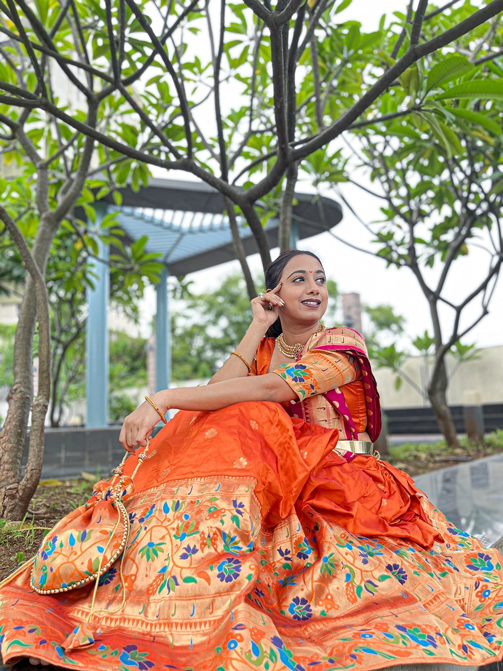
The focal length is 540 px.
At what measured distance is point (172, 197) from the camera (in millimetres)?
6551

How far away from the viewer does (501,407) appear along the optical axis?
9.98 m

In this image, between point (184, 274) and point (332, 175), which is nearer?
point (332, 175)

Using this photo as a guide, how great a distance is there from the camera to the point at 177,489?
1.34 meters

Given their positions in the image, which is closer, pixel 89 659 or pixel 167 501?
pixel 89 659

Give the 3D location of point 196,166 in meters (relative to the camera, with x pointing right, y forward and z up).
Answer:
(-0.23, 2.20, 0.69)

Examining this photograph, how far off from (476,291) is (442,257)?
1.45 ft

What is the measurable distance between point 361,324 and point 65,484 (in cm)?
399

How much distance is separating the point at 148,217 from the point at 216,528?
648 centimetres

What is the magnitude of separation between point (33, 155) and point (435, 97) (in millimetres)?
1920

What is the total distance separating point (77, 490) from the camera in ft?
9.34

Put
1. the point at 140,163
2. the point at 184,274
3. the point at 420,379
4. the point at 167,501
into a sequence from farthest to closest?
the point at 420,379 > the point at 184,274 > the point at 140,163 > the point at 167,501

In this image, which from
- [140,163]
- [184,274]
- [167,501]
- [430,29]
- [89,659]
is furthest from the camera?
[184,274]

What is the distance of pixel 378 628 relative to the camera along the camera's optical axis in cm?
116

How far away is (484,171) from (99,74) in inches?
135

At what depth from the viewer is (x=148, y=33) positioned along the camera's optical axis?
1.83 meters

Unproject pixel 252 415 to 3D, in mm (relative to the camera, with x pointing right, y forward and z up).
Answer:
(3, 1487, -223)

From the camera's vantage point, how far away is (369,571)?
133cm

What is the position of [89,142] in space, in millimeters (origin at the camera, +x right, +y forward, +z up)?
(-806, 2660, 959)

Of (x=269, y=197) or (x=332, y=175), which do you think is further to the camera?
(x=269, y=197)

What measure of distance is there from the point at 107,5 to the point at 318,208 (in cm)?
529

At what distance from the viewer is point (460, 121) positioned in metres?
2.23

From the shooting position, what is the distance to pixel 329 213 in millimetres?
7199
